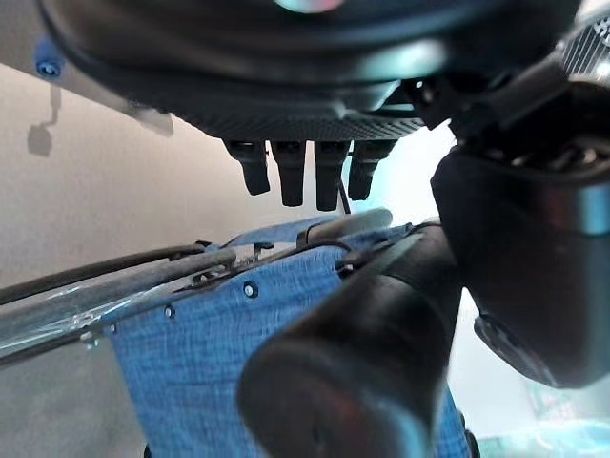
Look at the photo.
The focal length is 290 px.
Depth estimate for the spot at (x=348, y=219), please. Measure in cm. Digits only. 18.7
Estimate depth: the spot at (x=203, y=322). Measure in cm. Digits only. 21.6
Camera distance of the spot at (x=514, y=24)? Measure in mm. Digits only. 47
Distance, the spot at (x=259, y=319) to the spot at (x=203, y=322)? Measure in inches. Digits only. 2.3
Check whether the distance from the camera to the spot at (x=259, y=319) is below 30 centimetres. Yes.
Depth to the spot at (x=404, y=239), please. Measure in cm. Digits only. 11.8
